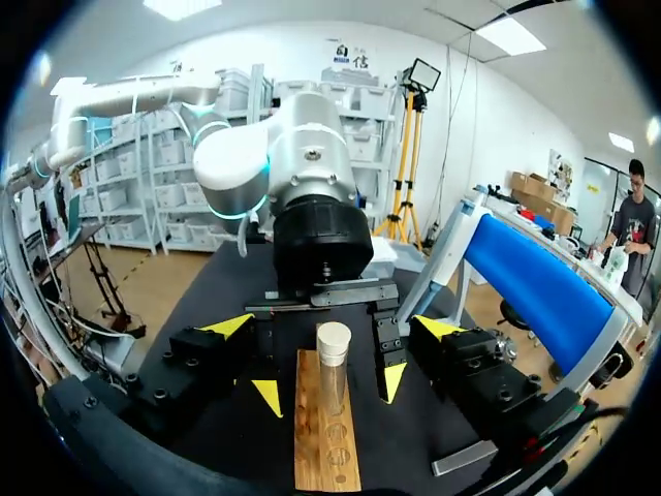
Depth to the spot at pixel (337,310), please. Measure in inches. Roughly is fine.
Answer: 18 inches or so.
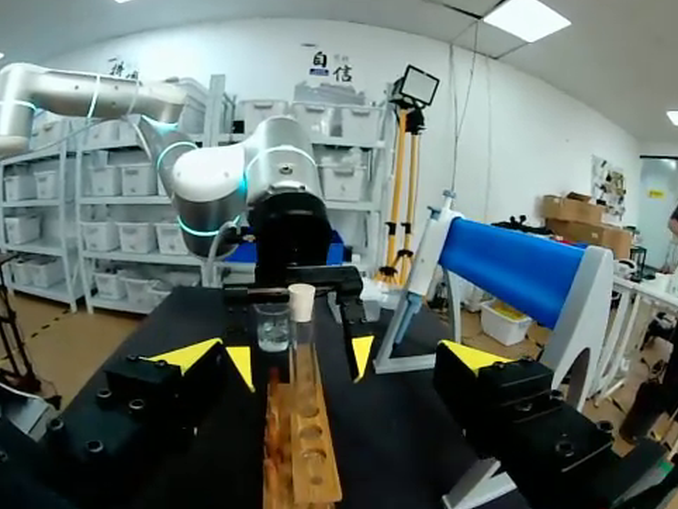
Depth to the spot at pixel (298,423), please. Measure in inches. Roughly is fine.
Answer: 10 inches or so.
